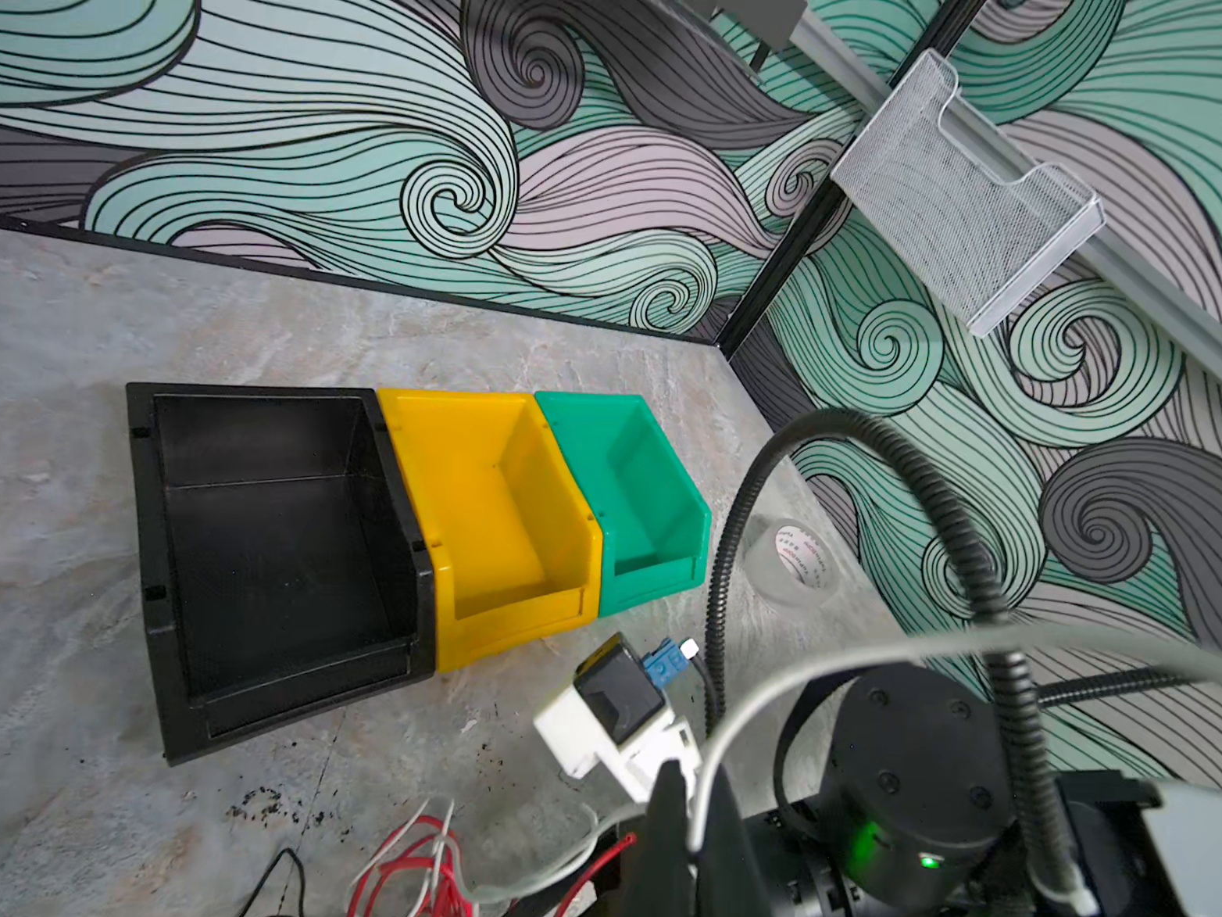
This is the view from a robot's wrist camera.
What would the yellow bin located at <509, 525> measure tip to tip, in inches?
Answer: 7.2 inches
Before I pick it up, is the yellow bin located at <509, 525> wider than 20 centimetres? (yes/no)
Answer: no
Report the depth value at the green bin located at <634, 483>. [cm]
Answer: 53.7 centimetres
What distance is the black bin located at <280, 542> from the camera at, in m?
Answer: 0.349 metres
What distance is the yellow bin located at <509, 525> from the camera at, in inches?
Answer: 17.7 inches
